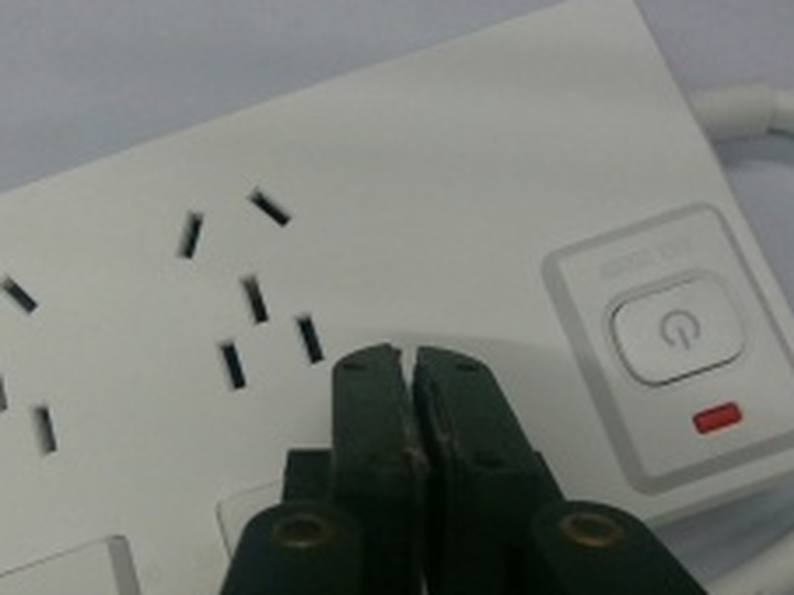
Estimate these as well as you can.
With y pointing up, when moving the mouse from the red switch at pixel [718, 418] to the power switch at pixel [676, 327], is the vertical offset positive or negative?
Positive.

Is the power switch at pixel [676, 327] lost if only the right half of the frame is kept?
No.

After a quarter turn to the right, which edge would the power switch at pixel [676, 327] be closer to, the bottom or top?
Bottom.

